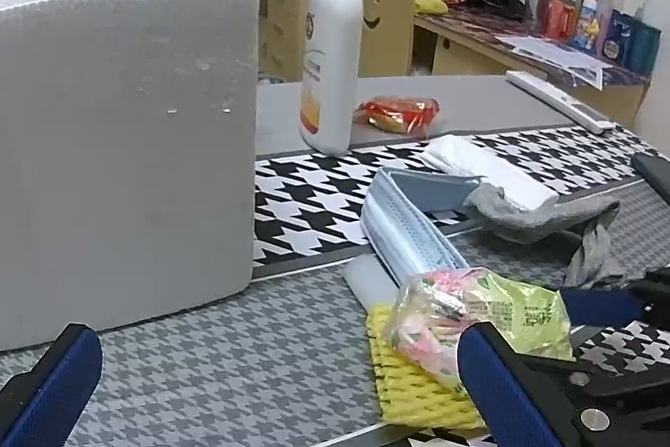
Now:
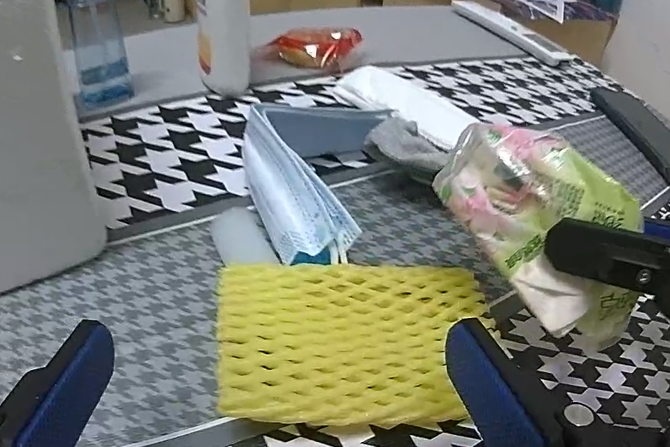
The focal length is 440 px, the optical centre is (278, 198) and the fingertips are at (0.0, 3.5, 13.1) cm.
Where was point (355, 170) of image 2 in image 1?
[449, 226]
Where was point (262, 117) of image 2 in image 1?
[388, 177]
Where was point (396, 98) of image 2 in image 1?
[478, 165]
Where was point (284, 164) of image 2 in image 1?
[408, 219]
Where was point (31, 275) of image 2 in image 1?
[180, 306]
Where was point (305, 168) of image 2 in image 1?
[429, 223]
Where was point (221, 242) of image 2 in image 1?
[355, 282]
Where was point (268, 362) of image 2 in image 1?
[417, 381]
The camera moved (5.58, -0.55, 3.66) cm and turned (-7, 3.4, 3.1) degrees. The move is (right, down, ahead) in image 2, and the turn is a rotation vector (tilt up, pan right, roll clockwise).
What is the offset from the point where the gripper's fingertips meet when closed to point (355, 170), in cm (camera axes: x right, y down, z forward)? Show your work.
Same point in image 1: (449, 226)
Lens distortion: too large to triangulate
Depth ≈ 25.7 cm
Right of the camera = (x - centre x) · depth / focal length = (355 - 278) · 25.7 / 440 = 4.5 cm
Down from the camera = (y - centre y) · depth / focal length = (170 - 198) · 25.7 / 440 = -1.6 cm
Offset = (right, down, depth) - fingertips = (4.5, -1.6, 25.7) - (0.0, 3.5, 13.1) = (4.5, -5.1, 12.6) cm
If I closed now, would that point be between the fingertips? no
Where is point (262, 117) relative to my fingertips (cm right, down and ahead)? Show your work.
Same point in image 1: (388, 177)
Lens distortion: small
Without the rotation = (388, 177) rotated by (7, -3.4, -3.1) degrees = (359, 118)
Parallax in x = 359 - 262 = 97 px
Pixels from centre = 359 - 278 = 81 px
Depth = (focal length · move right - pixels from centre · move ahead) / parallax = (440 · 5.58 - 81 · 3.66) / 97 = (2455.2 - 296.46) / 97 = 2158.74 / 97 = 22.3 cm
Right of the camera = (x - centre x) · depth / focal length = (262 - 278) · 22.3 / 440 = -0.8 cm
Down from the camera = (y - centre y) · depth / focal length = (117 - 198) · 22.3 / 440 = -4.1 cm
Offset = (right, down, depth) - fingertips = (-0.8, -4.1, 22.3) - (0.0, 3.5, 13.1) = (-0.8, -7.6, 9.2) cm
If I closed now, would that point be between the fingertips? no
